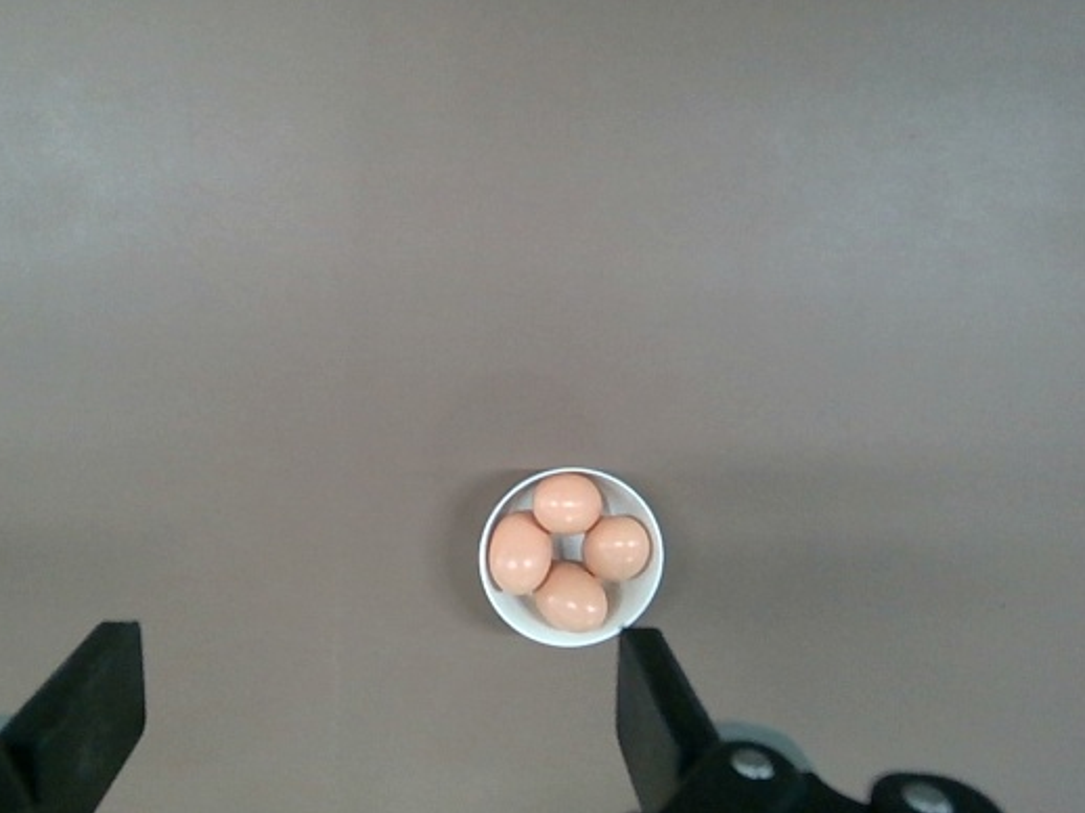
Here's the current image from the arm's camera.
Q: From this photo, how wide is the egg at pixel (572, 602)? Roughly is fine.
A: 4 centimetres.
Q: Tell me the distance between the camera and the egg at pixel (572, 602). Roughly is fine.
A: 52 centimetres.
